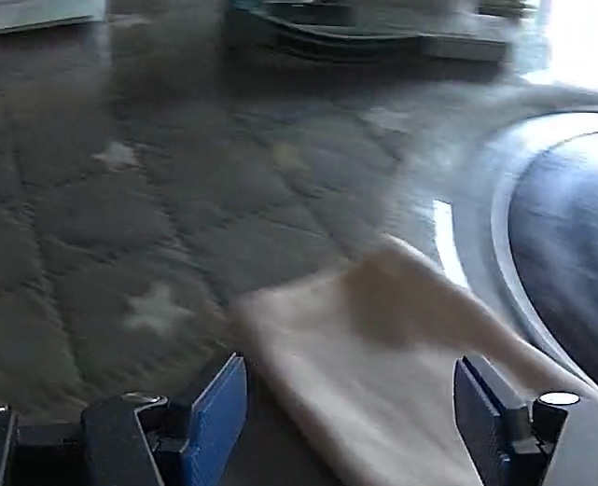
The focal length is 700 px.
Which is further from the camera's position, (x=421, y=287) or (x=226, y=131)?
(x=226, y=131)

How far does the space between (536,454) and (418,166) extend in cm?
22.9

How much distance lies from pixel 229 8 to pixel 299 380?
0.781ft

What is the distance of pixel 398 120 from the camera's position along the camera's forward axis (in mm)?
341

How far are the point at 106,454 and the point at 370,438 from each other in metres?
0.12

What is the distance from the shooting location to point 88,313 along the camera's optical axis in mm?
231

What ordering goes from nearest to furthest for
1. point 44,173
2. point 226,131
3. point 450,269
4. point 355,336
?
point 355,336, point 450,269, point 44,173, point 226,131

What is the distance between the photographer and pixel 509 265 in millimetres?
264

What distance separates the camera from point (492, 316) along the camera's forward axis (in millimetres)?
225

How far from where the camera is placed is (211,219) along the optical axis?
27.3 cm

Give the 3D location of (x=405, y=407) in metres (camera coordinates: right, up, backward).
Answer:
(0.031, -0.049, -0.202)

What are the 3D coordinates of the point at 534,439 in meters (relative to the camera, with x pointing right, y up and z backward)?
(0.035, -0.030, -0.096)

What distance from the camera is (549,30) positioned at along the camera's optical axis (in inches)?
17.76

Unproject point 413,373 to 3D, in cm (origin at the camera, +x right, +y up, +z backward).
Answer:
(3.6, -4.2, -21.4)

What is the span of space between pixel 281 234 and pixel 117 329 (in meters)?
0.08

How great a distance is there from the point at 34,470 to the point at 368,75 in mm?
324

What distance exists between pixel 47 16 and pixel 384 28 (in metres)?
0.21

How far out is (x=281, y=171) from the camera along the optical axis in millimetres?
300

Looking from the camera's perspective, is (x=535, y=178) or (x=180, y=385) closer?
(x=180, y=385)

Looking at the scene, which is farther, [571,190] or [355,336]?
[571,190]

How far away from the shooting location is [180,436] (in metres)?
0.10

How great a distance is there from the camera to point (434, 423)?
7.80 inches

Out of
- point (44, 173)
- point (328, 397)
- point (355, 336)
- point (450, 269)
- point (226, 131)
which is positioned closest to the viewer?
point (328, 397)
